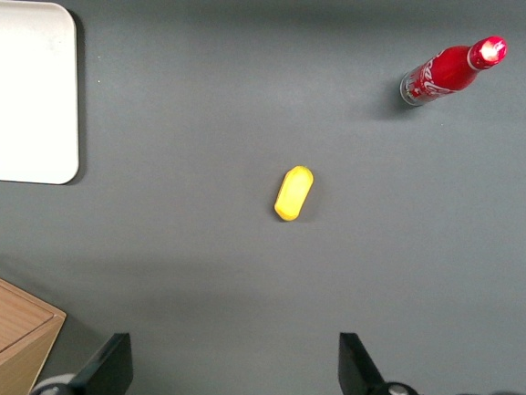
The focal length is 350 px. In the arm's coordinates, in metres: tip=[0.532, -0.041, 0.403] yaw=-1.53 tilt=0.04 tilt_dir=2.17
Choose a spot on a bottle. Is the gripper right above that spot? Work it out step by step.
Bottle: pixel (454, 68)
Where the gripper would land: (257, 214)
Offset right in the image ≈ 0.225 m
Offset up in the image ≈ 0.177 m
Image right, in the arm's axes = (cos(yaw), sin(yaw)) = (cos(-1.53), sin(-1.53)) = (0.041, -0.999)
Image up, in the arm's axes = (-sin(yaw), cos(yaw)) = (0.999, 0.041)
Move = offset right · image right + offset up · image up = 0.225 · (0.041, -0.999) + 0.177 · (0.999, 0.041) = (0.186, -0.218) m
Target = tip + move = (0.532, -0.041) + (0.186, -0.218) = (0.718, -0.259) m
Distance to move = √(0.186² + (-0.218)²) = 0.287 m
Lined up (within 0.02 m)? 0.287 ≥ 0.02, so no
